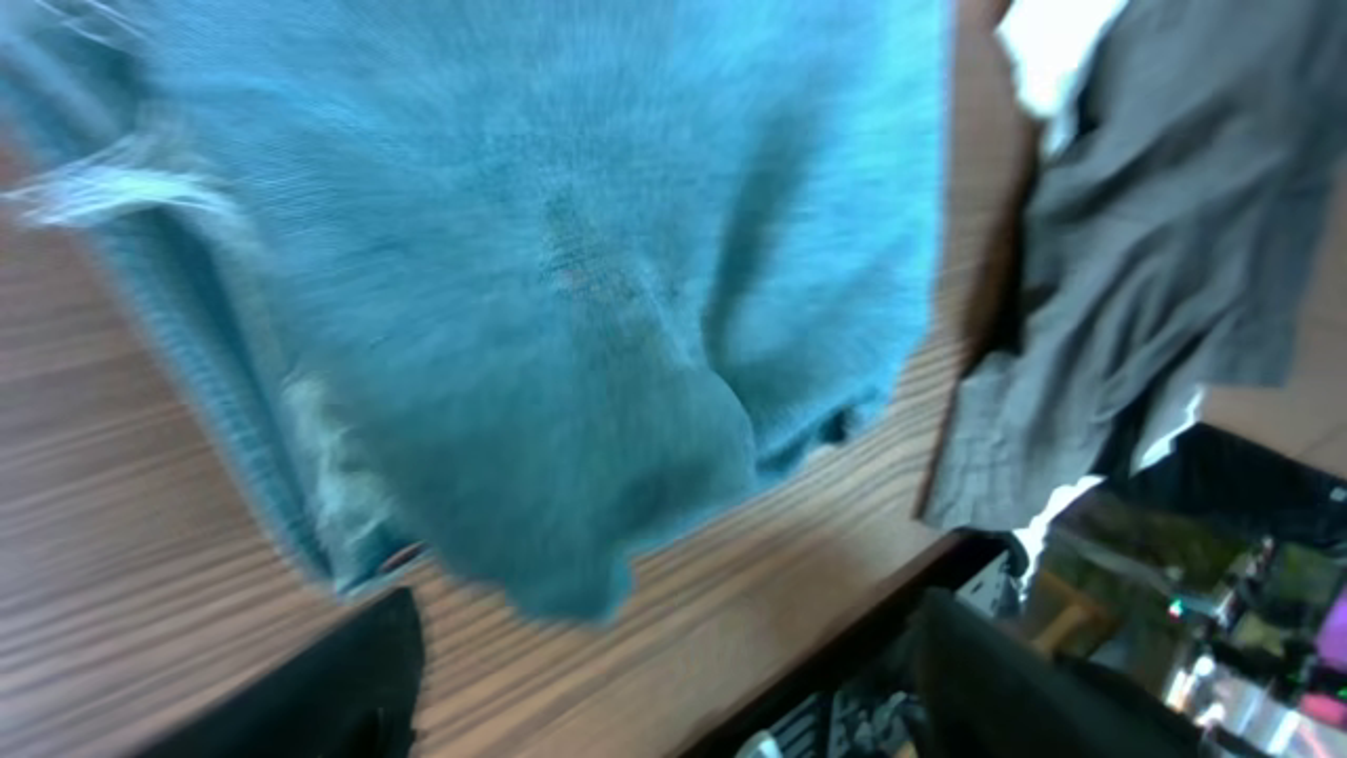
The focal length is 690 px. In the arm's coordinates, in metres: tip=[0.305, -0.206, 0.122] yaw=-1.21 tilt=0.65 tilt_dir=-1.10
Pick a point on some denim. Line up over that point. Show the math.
Denim: pixel (520, 266)
Going straight down, the gripper lands at: (451, 416)
Offset right in the image ≈ 0.022 m
Offset up in the image ≈ 0.031 m
Image right, in the arm's axes = (cos(yaw), sin(yaw)) = (cos(-1.21), sin(-1.21)) = (0.353, -0.936)
Image up, in the arm's axes = (-sin(yaw), cos(yaw)) = (0.936, 0.353)
Move = offset right × image right + offset up × image up = 0.022 × (0.353, -0.936) + 0.031 × (0.936, 0.353) = (0.037, -0.010) m
Target = tip + move = (0.305, -0.206) + (0.037, -0.010) = (0.342, -0.216) m
Length of the move = √(0.037² + (-0.010)²) = 0.038 m
Lined up already (within 0.02 m)? 0.038 ≥ 0.02, so no
